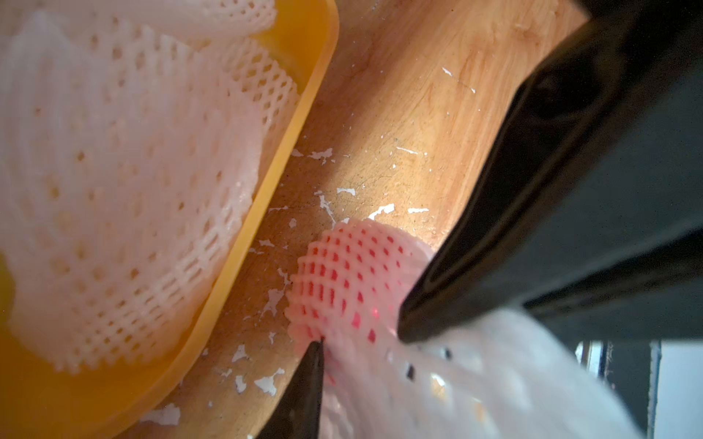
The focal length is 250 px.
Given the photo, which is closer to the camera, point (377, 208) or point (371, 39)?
point (377, 208)

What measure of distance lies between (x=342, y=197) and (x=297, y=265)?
0.194 feet

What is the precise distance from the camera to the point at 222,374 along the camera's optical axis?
0.143 metres

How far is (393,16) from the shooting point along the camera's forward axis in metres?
0.266

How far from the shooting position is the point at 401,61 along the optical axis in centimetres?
24.9

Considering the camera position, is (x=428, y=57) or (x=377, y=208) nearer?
(x=377, y=208)

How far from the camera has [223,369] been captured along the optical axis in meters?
0.144

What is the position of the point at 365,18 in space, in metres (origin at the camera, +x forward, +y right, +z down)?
(0.256, 0.011, -0.188)

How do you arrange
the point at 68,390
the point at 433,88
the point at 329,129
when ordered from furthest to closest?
the point at 433,88 → the point at 329,129 → the point at 68,390

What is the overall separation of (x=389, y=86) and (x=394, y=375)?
0.228m

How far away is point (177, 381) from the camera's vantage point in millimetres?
107

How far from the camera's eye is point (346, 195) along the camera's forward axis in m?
0.194

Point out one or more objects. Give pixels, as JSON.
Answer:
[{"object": "yellow plastic tray", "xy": [255, 212]}]

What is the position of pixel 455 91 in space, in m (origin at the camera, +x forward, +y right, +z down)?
(0.252, 0.102, -0.116)

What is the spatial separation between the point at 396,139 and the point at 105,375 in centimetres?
24.0

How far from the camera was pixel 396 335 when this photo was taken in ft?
0.303

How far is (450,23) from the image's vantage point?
28.3 centimetres

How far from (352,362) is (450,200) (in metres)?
0.168
